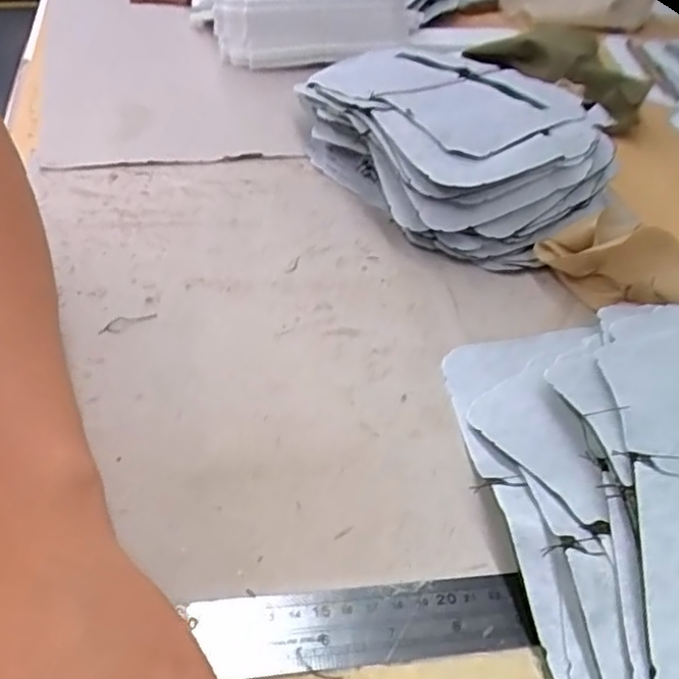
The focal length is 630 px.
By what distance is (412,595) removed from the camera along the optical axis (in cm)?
25.1

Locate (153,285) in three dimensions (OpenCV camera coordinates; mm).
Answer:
(-109, -31, 371)

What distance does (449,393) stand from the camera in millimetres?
332

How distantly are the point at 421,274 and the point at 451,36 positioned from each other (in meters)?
0.376

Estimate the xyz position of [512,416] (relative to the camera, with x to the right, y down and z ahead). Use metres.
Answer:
(0.084, 0.037, 0.308)

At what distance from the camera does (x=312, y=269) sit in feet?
1.307

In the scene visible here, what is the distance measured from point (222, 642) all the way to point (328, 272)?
227 millimetres

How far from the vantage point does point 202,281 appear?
38.2cm

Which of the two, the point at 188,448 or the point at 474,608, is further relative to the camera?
the point at 188,448

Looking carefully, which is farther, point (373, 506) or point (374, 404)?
point (374, 404)

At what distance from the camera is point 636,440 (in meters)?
0.241

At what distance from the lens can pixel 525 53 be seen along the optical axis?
23.10 inches

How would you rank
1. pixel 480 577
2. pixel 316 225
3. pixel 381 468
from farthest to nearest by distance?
pixel 316 225, pixel 381 468, pixel 480 577

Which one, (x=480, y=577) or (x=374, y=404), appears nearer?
(x=480, y=577)

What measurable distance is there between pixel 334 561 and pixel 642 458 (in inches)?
4.98

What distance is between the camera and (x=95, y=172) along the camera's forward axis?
18.06 inches

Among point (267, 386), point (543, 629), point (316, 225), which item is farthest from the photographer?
point (316, 225)

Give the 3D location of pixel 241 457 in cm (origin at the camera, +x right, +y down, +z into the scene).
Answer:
(-4.6, 5.5, 29.4)

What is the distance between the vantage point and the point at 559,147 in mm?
398

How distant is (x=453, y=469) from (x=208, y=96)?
1.745 ft

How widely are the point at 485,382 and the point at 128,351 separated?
0.622 feet

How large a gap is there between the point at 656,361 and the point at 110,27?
0.762 metres

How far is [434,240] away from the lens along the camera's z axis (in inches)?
15.94
